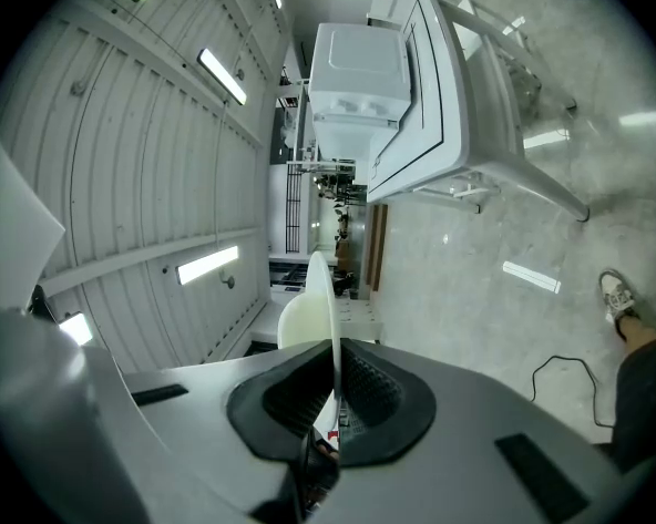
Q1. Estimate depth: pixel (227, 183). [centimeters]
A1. 249.1 cm

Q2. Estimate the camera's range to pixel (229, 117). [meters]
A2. 1.900 m

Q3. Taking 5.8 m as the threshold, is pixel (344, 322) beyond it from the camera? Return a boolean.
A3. False

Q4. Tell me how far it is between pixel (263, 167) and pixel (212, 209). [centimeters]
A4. 179.2 cm

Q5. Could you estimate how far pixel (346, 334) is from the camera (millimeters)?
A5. 3486 mm

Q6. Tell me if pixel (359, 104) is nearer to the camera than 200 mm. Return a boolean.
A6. False

